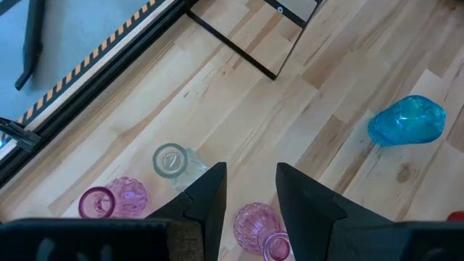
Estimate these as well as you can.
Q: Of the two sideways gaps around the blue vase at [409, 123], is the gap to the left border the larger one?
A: yes
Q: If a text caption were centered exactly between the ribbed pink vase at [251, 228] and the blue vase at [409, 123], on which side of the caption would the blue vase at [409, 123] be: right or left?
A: right
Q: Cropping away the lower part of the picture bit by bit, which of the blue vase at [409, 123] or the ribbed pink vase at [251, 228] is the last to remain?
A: the blue vase
